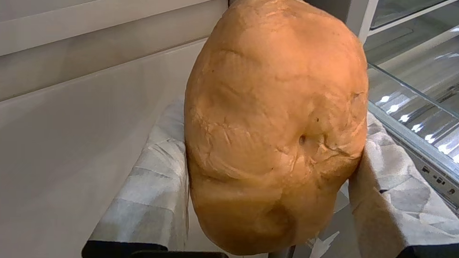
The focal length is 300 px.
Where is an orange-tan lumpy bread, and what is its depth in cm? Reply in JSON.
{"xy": [274, 118], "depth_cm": 9.7}
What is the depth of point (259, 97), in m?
0.10
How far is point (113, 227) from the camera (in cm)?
8.4
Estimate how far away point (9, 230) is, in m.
0.25
